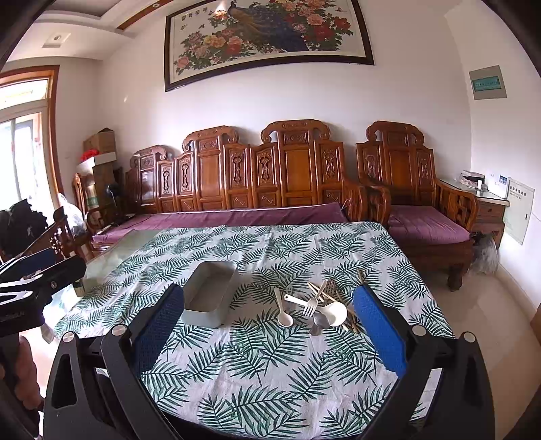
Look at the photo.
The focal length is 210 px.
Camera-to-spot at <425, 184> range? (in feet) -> 4.2 ft
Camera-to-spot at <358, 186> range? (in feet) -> 3.2 ft
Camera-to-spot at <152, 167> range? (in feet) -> 5.6 ft
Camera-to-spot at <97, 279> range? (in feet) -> 2.0 ft
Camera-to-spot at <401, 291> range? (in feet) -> 1.5 ft
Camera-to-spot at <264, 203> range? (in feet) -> 5.2 ft
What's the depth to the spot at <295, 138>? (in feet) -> 4.7 ft
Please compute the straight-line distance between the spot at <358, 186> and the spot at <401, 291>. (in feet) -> 2.1 ft
